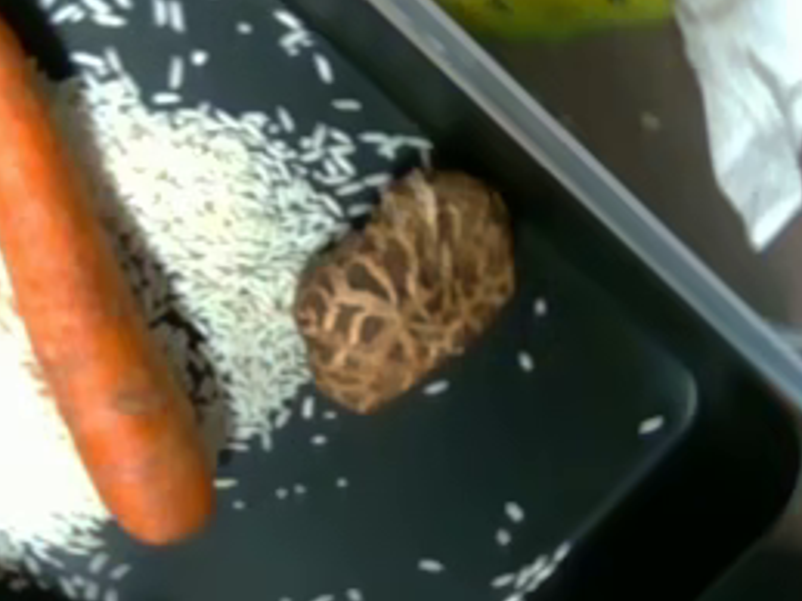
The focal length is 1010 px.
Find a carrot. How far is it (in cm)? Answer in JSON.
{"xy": [122, 394], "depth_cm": 22.8}
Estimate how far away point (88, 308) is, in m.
0.225
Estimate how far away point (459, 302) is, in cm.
24.2
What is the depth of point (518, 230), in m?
0.262
